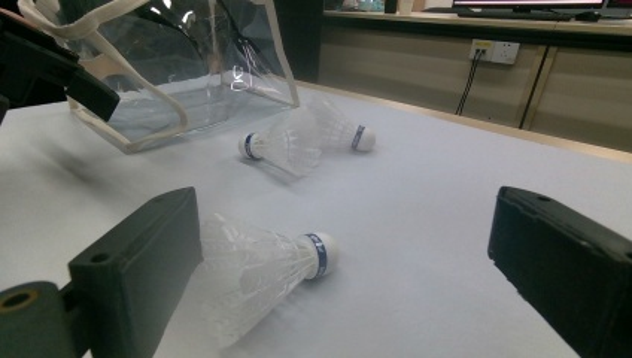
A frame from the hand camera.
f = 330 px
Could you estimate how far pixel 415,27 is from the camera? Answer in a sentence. As far as I can tell, pixel 415,27 is 157.3 cm from the camera.
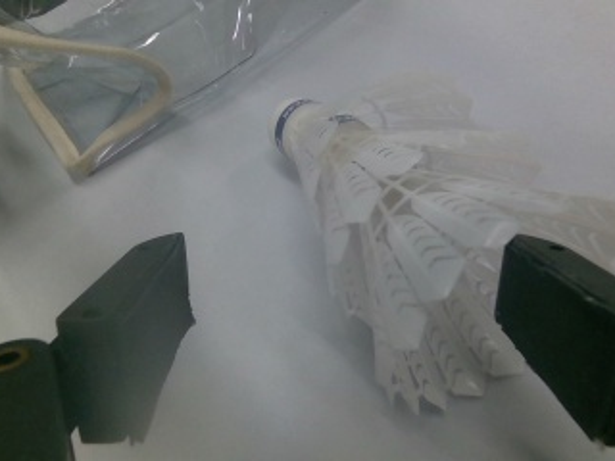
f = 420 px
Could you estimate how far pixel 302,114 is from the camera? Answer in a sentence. As far as I can tell, pixel 302,114 is 16.7 cm from the camera.
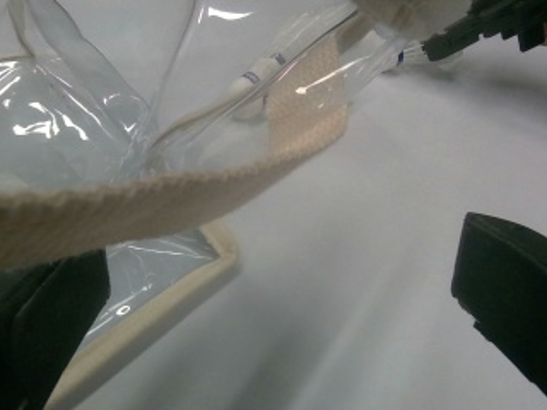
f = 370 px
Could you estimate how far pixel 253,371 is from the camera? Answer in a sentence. As far as I can tell, pixel 253,371 is 14.6 cm from the camera.
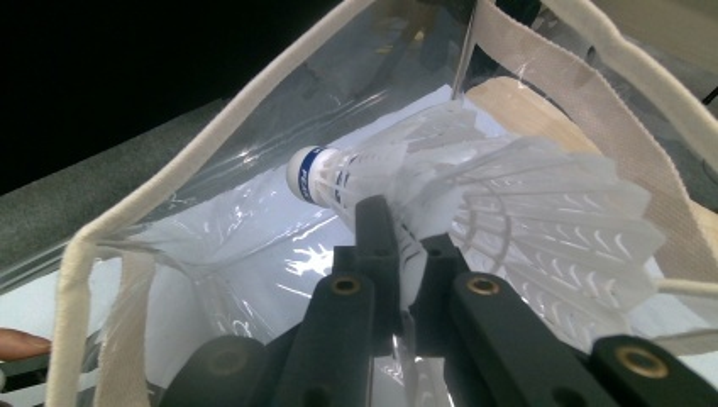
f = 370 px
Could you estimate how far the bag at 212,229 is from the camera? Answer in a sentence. As far as I can tell, the bag at 212,229 is 33.6 cm from the camera.
